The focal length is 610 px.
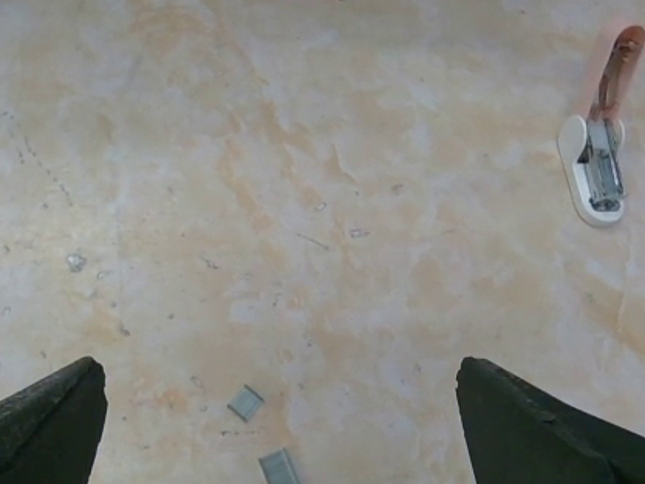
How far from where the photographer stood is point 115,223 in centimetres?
30.7

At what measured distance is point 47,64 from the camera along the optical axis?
1.124 feet

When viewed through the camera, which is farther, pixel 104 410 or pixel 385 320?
pixel 385 320

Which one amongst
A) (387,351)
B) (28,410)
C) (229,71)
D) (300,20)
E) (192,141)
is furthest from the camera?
(300,20)

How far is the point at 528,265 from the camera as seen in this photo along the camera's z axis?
34.1 cm

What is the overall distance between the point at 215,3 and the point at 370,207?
0.165m

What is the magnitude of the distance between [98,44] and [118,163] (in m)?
0.082

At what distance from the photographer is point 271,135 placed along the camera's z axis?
349 millimetres

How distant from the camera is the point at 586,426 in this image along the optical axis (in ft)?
0.328

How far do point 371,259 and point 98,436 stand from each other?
0.206 meters

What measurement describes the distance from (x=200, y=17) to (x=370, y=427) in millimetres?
262

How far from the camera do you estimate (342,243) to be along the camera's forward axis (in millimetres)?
326

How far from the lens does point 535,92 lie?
15.73 inches

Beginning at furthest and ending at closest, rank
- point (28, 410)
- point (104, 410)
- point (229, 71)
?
point (229, 71) → point (104, 410) → point (28, 410)

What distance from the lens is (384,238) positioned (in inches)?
13.07

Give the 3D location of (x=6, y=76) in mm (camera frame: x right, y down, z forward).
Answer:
(-174, -91, 335)

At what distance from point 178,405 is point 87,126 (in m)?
0.162

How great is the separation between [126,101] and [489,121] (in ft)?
0.708

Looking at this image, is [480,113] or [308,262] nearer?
[308,262]

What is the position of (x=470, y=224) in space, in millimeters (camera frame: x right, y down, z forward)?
(83, -9, 346)

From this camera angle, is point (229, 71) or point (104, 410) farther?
point (229, 71)

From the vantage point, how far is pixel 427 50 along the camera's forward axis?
15.69 inches

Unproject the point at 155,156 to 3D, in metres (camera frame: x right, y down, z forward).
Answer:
(-0.090, -0.046, 0.329)
